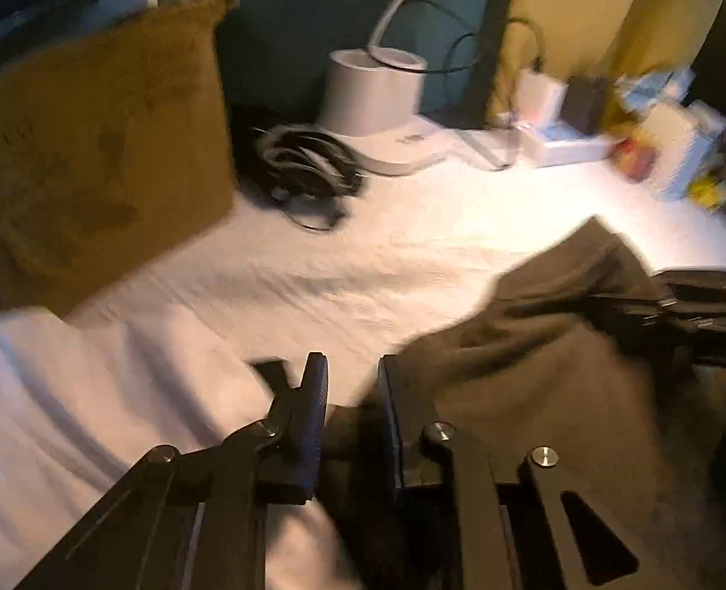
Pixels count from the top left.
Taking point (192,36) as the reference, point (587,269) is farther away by 6.7 cm.
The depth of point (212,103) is 12.2 cm.
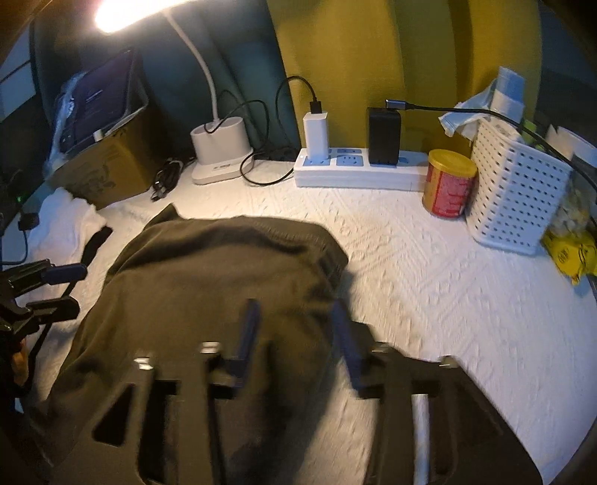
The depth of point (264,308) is 14.2 cm.
